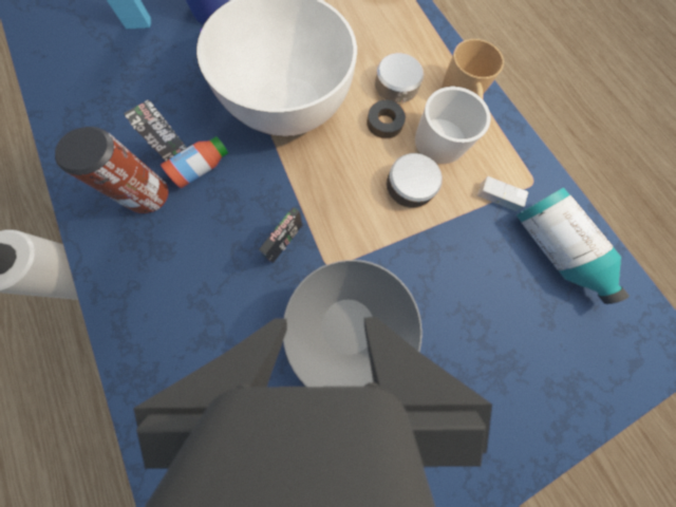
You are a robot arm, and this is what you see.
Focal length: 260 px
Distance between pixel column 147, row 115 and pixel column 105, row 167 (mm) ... 97
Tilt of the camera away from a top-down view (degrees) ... 15
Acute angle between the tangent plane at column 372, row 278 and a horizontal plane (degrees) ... 61
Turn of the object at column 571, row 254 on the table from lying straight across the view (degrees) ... 60
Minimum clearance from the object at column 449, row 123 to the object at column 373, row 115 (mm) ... 24
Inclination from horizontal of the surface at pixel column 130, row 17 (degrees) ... 90
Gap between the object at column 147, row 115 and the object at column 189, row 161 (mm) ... 7
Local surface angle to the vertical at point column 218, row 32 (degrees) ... 4
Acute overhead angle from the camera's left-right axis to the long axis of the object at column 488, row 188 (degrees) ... 23
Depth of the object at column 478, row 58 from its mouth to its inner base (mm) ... 64
